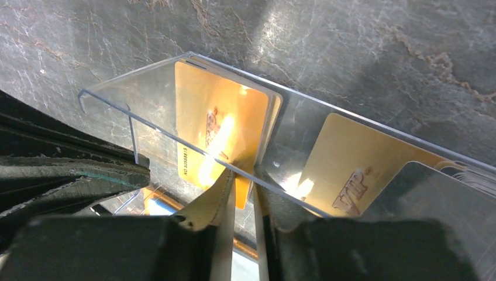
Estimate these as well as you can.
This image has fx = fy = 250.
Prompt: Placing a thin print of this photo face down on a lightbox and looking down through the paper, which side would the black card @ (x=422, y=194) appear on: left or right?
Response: Left

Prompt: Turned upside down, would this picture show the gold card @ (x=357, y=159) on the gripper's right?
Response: No

